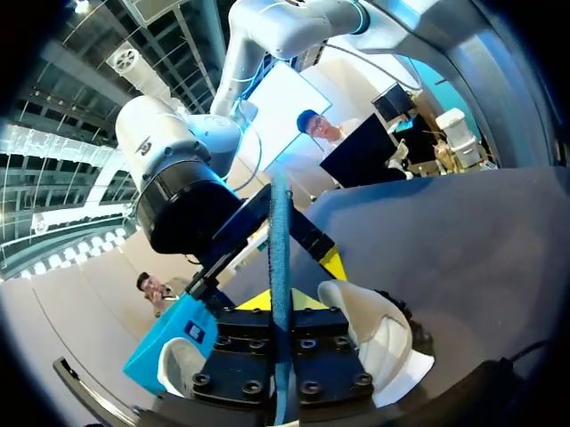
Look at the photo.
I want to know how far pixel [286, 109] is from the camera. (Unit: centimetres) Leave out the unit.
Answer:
158.5
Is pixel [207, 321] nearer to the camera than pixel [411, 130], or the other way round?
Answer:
pixel [207, 321]
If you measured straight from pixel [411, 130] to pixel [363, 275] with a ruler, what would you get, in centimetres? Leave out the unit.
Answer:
218.7
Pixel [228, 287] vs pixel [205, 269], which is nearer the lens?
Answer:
pixel [205, 269]
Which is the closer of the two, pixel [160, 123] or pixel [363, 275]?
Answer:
pixel [160, 123]
